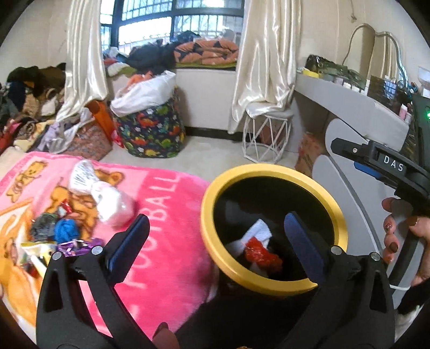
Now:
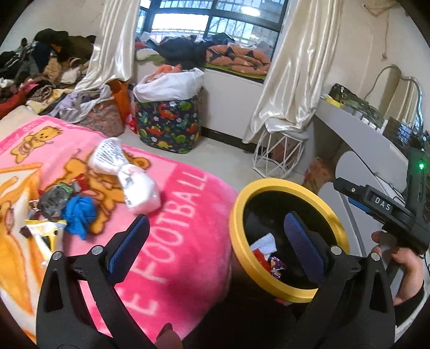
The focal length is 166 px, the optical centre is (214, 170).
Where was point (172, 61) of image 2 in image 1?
[142, 69]
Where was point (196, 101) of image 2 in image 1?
[173, 103]
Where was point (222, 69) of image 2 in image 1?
[193, 66]
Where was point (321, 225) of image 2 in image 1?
[313, 205]
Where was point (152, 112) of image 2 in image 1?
[132, 124]
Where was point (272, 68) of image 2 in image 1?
[240, 53]
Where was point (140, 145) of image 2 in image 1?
[128, 158]
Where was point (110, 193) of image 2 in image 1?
[91, 212]
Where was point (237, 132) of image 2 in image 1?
[221, 124]
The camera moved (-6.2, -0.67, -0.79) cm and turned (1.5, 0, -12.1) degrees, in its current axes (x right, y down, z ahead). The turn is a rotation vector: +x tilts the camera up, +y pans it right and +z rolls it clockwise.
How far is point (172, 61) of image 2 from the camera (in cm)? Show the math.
Same point in image 1: (142, 69)
Lens distortion: too large to triangulate
Depth ≈ 118.1 cm
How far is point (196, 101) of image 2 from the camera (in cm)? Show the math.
Same point in image 1: (173, 103)
Lens distortion: too large to triangulate
Depth ≈ 108.4 cm
